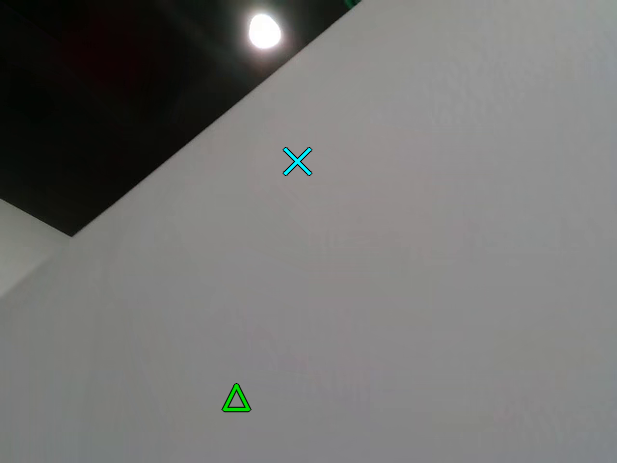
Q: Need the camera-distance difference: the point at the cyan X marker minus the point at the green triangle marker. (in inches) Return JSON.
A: {"value_in": 8.6}
